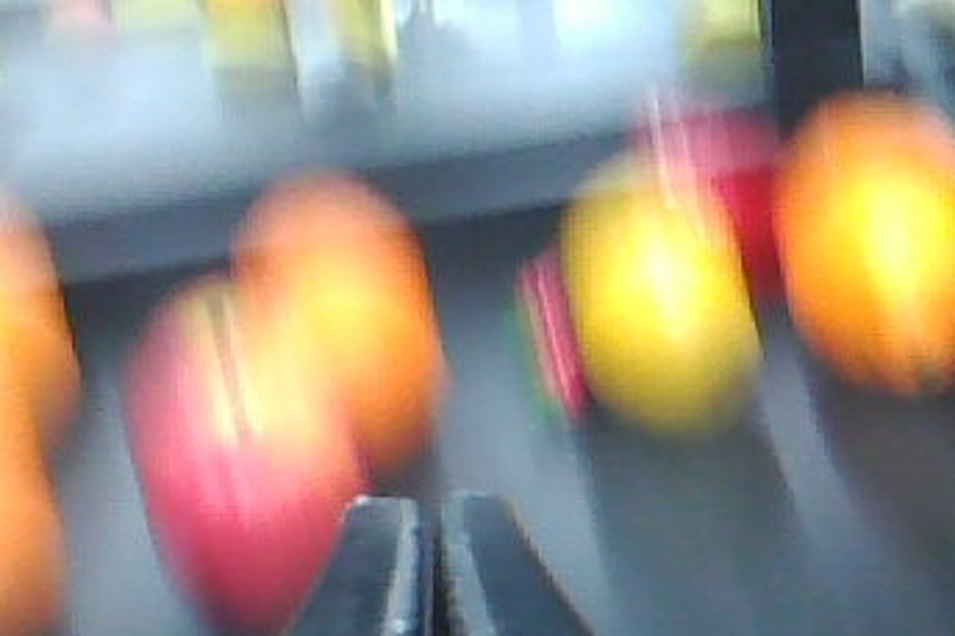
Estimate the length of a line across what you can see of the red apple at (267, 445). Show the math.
True span ≈ 8.6 cm
Endpoints: (142, 488), (345, 420)
Span in the image = √((345 − 142)² + (488 − 420)²) = 214 px
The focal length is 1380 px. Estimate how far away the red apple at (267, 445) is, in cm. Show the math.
Distance from the camera = focal length × true span ÷ span in the image = 1380 × 8.6 ÷ 214 = 55.5 cm
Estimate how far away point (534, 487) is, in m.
0.56
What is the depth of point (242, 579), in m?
0.55
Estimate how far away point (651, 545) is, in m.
0.54
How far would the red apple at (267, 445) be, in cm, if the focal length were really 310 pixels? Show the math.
Distance from the camera = focal length × true span ÷ span in the image = 310 × 8.6 ÷ 214 = 12.5 cm
